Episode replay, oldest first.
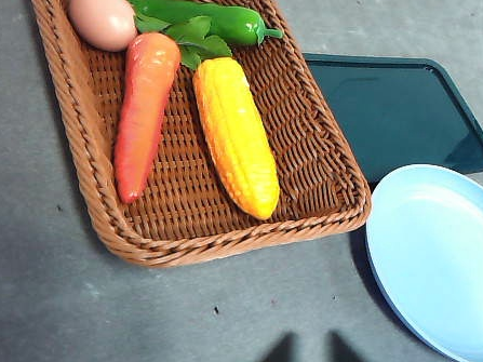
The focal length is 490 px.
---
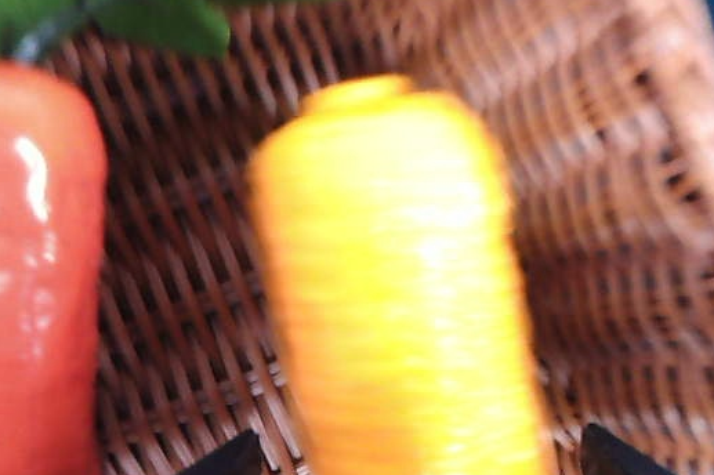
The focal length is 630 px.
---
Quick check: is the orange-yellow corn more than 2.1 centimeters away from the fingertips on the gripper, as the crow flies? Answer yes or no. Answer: yes
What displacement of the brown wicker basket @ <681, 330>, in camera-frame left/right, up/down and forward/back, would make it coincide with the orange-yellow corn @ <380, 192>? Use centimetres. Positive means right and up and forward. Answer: (-5.7, +2.3, -2.4)
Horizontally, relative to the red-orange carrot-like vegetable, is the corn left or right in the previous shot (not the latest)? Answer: right
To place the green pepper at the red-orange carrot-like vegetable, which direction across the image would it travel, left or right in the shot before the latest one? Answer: left
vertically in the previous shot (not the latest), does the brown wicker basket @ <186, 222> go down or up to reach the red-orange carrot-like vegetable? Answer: up
